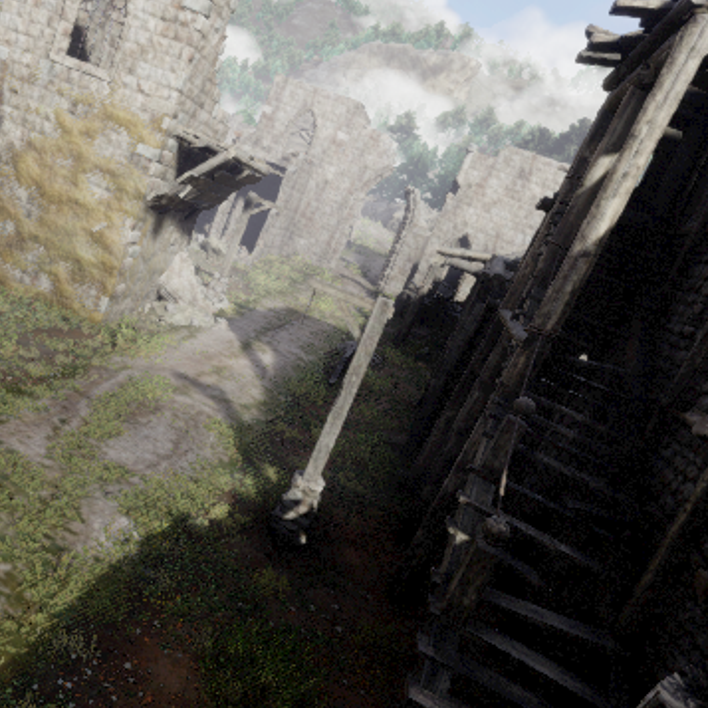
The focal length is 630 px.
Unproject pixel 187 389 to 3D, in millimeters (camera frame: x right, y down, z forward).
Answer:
(-4435, 911, 16300)

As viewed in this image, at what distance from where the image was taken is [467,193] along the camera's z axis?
40141mm

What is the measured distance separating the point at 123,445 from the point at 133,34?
465 inches

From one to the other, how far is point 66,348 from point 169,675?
33.3 feet

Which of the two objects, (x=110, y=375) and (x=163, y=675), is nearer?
(x=163, y=675)

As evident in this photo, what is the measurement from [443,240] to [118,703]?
1429 inches

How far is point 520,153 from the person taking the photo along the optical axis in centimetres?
3952

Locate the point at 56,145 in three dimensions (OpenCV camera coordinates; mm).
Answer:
(-8764, -6158, 17294)

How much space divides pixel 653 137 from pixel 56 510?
35.0 feet

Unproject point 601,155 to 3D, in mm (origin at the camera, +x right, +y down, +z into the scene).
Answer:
(4429, -3674, 12266)

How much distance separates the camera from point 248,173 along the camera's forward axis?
20270 millimetres

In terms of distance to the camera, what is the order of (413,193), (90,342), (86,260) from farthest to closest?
(413,193) > (86,260) > (90,342)

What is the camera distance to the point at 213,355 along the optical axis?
19492 millimetres

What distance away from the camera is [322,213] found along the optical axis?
1616 inches

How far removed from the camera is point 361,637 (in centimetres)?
1011

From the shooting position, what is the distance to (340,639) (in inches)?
393

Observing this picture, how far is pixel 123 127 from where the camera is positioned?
1715 centimetres

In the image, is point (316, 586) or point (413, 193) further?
point (413, 193)

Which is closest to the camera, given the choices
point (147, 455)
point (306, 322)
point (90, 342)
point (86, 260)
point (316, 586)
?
point (316, 586)

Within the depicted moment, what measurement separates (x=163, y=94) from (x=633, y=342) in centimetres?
1331

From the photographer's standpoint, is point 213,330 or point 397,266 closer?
point 213,330

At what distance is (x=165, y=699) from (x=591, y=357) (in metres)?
11.3

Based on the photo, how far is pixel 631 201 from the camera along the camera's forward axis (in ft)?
54.2
